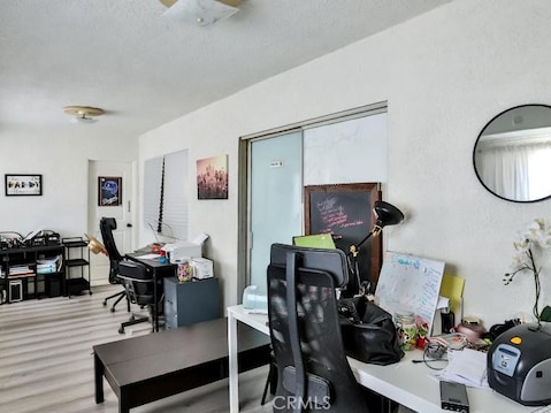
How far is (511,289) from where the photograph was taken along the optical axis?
187 centimetres

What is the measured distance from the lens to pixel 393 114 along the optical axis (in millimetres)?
2366

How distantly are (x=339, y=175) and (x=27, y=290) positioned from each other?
15.7ft

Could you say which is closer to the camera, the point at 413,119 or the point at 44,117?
the point at 413,119

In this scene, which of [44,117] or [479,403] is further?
[44,117]

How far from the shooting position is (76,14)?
2099 millimetres

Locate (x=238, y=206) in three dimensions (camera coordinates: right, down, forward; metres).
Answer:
(-0.37, 0.00, 3.76)

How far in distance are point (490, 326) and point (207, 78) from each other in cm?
270

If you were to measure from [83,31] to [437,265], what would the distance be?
2.46 m

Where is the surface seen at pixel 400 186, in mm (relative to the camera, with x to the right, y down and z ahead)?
(738, -116, 2335)

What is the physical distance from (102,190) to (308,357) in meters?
5.47

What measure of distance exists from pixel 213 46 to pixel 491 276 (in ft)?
7.05

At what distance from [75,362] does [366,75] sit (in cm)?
325

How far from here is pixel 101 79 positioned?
3270mm

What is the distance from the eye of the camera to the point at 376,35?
2.46 metres

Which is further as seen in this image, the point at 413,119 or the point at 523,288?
the point at 413,119

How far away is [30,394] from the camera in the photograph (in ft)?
8.84

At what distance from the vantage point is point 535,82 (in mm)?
1803

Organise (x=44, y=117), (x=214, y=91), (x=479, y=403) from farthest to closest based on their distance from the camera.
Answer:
(x=44, y=117) > (x=214, y=91) > (x=479, y=403)

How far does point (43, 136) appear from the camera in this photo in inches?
221

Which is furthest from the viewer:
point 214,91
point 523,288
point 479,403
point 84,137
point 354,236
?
point 84,137

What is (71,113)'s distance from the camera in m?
4.33

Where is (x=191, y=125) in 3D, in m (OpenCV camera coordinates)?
(-1.02, -0.97, 4.61)
